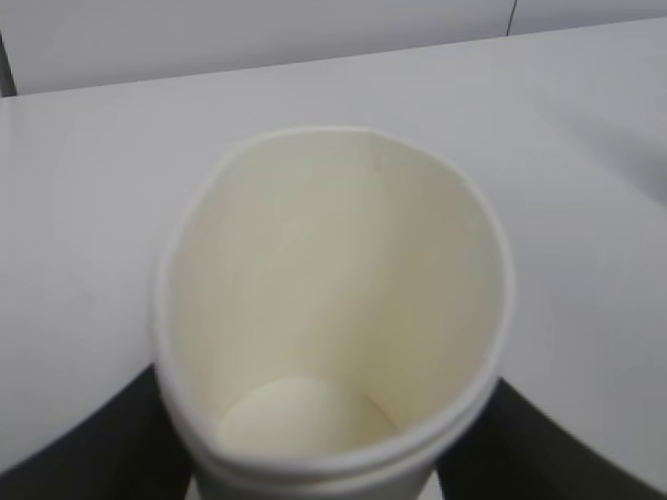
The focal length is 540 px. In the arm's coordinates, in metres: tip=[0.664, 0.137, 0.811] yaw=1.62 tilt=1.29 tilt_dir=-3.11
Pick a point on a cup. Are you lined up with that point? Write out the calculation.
Cup: pixel (337, 290)
Where the gripper would land, going straight down: (314, 463)
Error right in the image ~ 0.004 m
Error up in the image ~ 0.026 m
Image right, in the arm's axes = (cos(yaw), sin(yaw)) = (cos(1.62), sin(1.62)) = (-0.049, 0.999)
Image up, in the arm's axes = (-sin(yaw), cos(yaw)) = (-0.999, -0.049)
Move = error right * image right + error up * image up = 0.004 * (-0.049, 0.999) + 0.026 * (-0.999, -0.049) = (-0.026, 0.003) m
Goal = tip + move = (0.664, 0.137) + (-0.026, 0.003) = (0.638, 0.140) m
Length of the move = sqrt((-0.026)**2 + 0.003**2) = 0.026 m
Lined up (within 0.02 m)? 0.026 >= 0.02, so no
